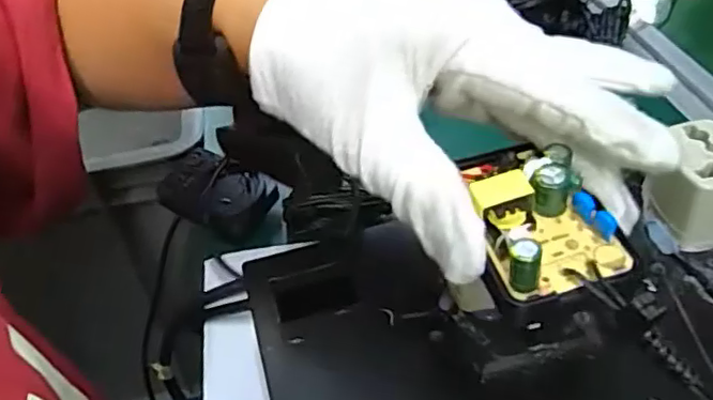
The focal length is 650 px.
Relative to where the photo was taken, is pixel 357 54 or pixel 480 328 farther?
pixel 480 328

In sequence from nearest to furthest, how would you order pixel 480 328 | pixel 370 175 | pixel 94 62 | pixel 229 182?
pixel 370 175
pixel 480 328
pixel 94 62
pixel 229 182

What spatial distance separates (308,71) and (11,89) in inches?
6.11

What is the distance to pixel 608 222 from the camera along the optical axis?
0.582ft

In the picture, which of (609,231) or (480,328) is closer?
(609,231)

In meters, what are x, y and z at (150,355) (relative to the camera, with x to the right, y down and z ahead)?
(-0.141, 0.107, 0.443)

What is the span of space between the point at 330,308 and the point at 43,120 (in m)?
0.159

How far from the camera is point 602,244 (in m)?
0.180

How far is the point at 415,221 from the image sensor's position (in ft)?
0.627

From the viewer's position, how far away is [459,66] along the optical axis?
0.182 meters

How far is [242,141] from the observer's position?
0.978 feet

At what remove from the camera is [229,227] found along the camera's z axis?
1.127 ft

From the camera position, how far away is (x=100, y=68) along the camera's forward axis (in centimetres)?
32.3

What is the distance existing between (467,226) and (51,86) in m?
0.206

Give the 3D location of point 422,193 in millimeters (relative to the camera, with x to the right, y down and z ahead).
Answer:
(19, -2, 189)

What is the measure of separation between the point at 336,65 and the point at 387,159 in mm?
33

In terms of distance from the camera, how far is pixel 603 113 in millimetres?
172

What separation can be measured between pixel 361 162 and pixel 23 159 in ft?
0.598

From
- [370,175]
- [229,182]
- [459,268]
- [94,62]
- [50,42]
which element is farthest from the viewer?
[229,182]

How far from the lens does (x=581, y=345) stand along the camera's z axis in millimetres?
215

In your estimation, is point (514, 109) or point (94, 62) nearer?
point (514, 109)

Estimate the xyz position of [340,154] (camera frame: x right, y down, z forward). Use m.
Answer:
(-0.005, -0.015, 0.206)

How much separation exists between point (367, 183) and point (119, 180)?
0.960 feet
